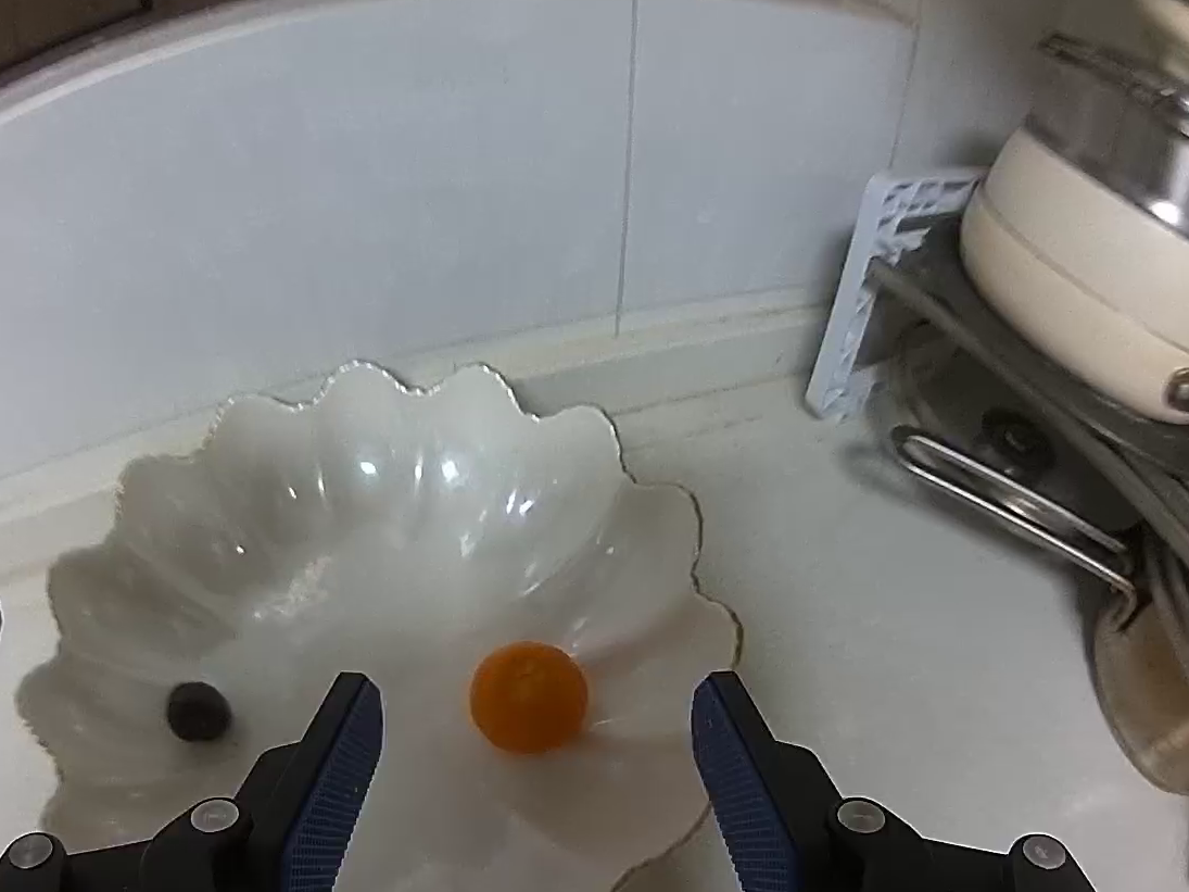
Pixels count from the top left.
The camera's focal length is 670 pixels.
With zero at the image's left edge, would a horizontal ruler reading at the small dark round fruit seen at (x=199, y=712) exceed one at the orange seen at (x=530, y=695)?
no
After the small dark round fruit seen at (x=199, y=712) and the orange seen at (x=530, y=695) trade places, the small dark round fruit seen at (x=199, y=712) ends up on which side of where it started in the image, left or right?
right
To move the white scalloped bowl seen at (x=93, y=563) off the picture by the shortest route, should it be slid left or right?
left
